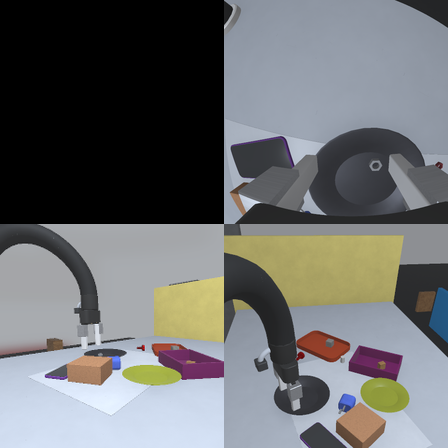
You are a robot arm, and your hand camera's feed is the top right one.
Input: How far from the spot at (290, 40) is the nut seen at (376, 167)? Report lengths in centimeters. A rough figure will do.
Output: 24 cm.
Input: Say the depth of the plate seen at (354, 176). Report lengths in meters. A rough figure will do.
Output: 0.18 m.
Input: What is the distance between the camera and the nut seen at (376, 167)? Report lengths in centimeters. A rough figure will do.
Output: 17 cm.
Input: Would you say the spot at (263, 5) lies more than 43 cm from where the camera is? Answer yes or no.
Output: No.
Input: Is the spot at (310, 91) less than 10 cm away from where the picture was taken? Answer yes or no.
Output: No.
